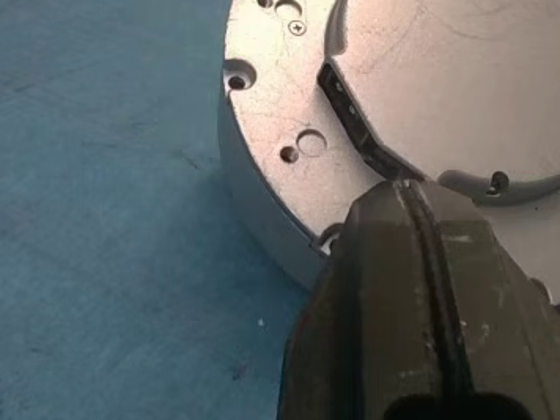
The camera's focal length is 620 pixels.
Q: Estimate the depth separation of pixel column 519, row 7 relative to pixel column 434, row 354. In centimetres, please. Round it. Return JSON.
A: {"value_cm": 6}
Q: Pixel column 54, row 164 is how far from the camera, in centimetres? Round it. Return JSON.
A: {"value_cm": 16}
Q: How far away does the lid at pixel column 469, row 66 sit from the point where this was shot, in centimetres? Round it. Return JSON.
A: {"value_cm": 11}
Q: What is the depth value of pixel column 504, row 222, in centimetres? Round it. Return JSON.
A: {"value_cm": 10}
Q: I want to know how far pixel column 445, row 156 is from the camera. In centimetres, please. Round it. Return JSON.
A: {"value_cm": 10}
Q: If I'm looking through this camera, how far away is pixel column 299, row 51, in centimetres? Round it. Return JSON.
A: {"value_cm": 11}
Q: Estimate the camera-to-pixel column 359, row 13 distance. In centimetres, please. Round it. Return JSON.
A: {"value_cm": 11}
